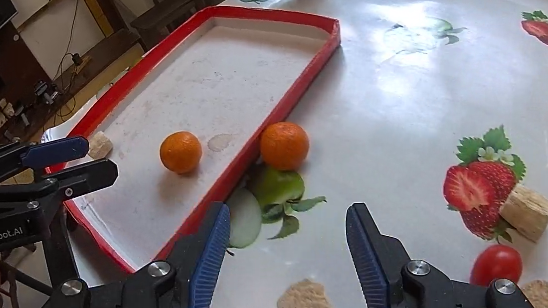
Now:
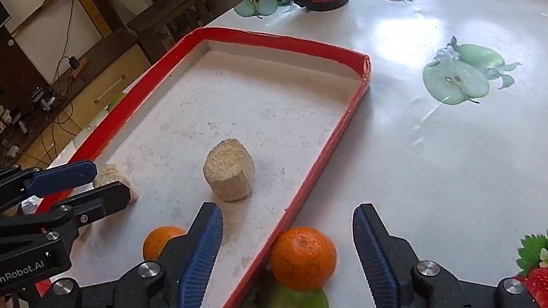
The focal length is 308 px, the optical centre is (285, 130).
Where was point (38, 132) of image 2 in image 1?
[39, 124]
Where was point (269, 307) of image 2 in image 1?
[257, 190]
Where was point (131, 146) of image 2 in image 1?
[149, 94]
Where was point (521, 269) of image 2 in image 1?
[461, 161]
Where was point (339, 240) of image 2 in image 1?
[312, 140]
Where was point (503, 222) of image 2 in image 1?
[443, 128]
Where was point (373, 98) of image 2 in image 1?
[342, 52]
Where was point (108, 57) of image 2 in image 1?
[111, 54]
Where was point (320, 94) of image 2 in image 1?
[302, 50]
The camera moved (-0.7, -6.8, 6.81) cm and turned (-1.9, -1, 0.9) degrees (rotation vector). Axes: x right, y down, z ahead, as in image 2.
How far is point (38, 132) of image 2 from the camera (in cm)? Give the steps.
Match in image 1: (39, 124)
Lens distortion: too large to triangulate
Depth by eye ~ 127.4 cm
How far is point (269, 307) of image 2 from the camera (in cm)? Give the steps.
Match in image 1: (257, 190)
Lens distortion: too large to triangulate
Depth by eye ~ 16.0 cm
